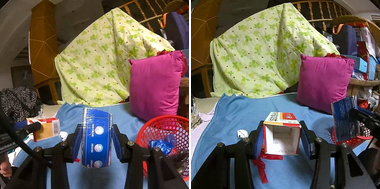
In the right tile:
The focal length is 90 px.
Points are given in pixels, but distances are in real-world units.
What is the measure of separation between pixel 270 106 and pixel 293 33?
0.757m

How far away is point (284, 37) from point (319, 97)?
0.740 meters

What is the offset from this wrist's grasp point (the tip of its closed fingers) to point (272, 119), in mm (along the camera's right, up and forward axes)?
(-11, 9, -10)

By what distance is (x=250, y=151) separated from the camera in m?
0.059

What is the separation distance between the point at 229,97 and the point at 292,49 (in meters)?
0.735

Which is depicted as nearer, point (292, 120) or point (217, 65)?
point (292, 120)

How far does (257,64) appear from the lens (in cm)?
98.6

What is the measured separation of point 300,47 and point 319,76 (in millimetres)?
423

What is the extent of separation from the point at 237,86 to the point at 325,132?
0.889 metres

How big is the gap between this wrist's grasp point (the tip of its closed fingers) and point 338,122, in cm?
12.6

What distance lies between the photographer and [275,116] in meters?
0.139

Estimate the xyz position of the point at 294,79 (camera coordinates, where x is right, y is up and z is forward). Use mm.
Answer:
(98, 160, 947)

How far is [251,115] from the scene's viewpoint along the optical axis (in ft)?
1.789

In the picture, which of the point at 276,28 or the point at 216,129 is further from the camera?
the point at 276,28

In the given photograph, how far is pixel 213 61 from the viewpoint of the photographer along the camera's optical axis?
77.3 centimetres

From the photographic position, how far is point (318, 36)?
719 mm

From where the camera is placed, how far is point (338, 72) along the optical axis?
0.432 meters

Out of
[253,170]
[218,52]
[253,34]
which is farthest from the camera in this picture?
[253,34]

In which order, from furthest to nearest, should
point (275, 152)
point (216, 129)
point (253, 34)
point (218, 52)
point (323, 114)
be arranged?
1. point (253, 34)
2. point (218, 52)
3. point (323, 114)
4. point (216, 129)
5. point (275, 152)

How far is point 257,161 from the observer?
244mm

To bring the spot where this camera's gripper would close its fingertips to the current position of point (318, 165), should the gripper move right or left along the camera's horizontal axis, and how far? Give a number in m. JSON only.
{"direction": "right", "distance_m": 0.029}

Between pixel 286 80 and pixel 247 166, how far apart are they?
1003mm

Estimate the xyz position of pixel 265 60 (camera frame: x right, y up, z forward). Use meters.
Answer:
(-0.237, 0.417, 1.009)

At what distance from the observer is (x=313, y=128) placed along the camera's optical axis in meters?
0.427

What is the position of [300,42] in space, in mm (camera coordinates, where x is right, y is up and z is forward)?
(144, 493, 744)

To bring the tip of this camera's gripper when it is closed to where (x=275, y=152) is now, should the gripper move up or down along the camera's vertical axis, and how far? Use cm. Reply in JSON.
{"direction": "down", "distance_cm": 3.2}

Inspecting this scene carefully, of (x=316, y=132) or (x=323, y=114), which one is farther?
(x=323, y=114)
